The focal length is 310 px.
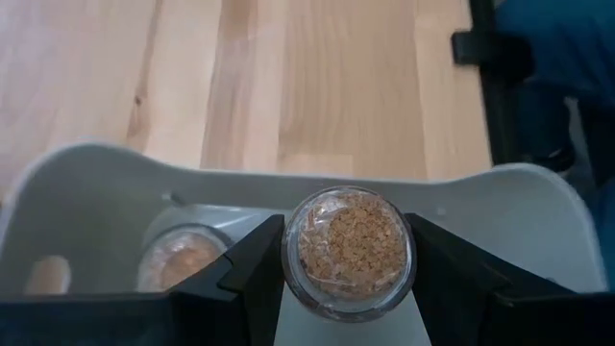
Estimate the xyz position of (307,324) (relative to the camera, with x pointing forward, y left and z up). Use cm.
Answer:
(17.0, 0.1, -8.1)

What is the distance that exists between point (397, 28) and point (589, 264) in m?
0.194

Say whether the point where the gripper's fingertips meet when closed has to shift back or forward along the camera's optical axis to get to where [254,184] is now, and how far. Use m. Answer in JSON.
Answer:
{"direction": "forward", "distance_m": 0.035}

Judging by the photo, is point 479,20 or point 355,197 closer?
point 355,197

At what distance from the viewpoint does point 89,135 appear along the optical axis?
192 mm

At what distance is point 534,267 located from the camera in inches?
5.08

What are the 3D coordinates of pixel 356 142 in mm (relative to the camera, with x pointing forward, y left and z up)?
(207, -30, 22)

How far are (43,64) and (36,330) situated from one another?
238mm

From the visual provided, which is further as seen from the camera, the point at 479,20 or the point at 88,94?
the point at 479,20

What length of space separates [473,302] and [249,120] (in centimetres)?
17.1

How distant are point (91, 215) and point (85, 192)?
0.011m

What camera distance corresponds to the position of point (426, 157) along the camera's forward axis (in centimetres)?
20.8

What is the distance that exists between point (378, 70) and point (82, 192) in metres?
0.192

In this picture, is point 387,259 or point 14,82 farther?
point 14,82

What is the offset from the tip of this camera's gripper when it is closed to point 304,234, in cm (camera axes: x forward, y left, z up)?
(-2.8, 1.2, 0.4)

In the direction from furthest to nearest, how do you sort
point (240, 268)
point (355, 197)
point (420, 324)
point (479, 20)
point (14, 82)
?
point (479, 20) > point (14, 82) > point (420, 324) > point (355, 197) > point (240, 268)

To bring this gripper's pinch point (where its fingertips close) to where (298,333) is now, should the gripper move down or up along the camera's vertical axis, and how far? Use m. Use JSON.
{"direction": "down", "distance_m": 0.066}

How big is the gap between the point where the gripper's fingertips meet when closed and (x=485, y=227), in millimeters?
87

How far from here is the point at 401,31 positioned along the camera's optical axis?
0.774ft

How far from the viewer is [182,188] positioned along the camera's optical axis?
142 mm

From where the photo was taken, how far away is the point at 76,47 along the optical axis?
0.208m

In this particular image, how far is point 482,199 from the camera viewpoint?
0.146m

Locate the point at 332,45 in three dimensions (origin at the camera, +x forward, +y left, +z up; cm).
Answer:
(22.7, -1.7, 9.5)

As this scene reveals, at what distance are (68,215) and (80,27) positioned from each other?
17.4 centimetres

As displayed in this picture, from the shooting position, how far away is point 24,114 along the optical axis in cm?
19.2

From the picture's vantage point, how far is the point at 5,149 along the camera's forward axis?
0.185m

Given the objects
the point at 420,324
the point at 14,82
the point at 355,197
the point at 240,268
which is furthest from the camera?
the point at 14,82
